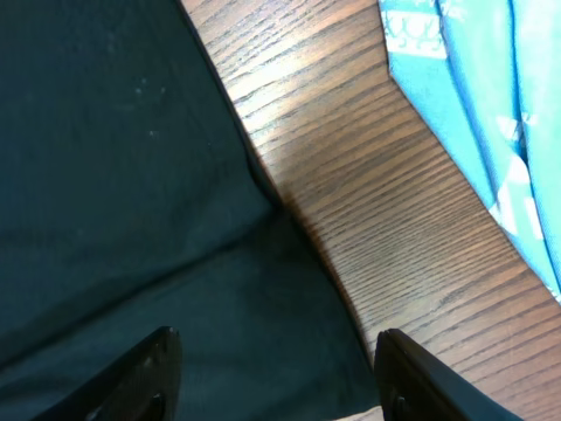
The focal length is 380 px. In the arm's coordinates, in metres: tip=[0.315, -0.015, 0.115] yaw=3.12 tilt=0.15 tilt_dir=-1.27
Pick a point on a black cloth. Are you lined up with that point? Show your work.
Black cloth: pixel (99, 228)
Where the gripper would land: (289, 210)
Offset right in the picture ≈ -0.113 m
Offset up in the picture ≈ -0.014 m
Picture right, in the arm's axes = (cos(yaw), sin(yaw)) = (cos(3.12), sin(3.12)) = (-1.000, 0.022)
Picture up, in the arm's axes = (-sin(yaw), cos(yaw)) = (-0.022, -1.000)
Move = offset right × picture right + offset up × picture up = -0.113 × (-1.000, 0.022) + (-0.014) × (-0.022, -1.000) = (0.113, 0.012) m
Goal = tip + move = (0.315, -0.015) + (0.113, 0.012) = (0.428, -0.003) m
Length of the move = √(0.113² + 0.012²) = 0.114 m
Lined up (within 0.02 m)? 0.114 ≥ 0.02, so no
